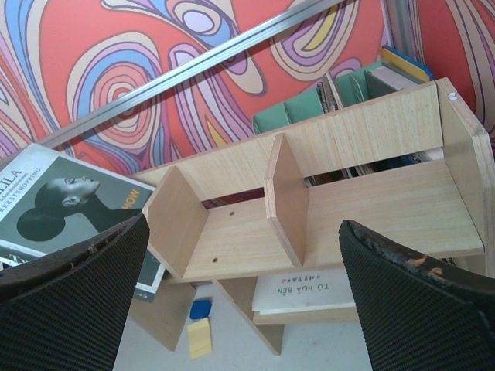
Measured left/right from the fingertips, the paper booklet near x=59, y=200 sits 27 centimetres to the left.
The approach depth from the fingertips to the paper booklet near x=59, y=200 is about 19 centimetres.
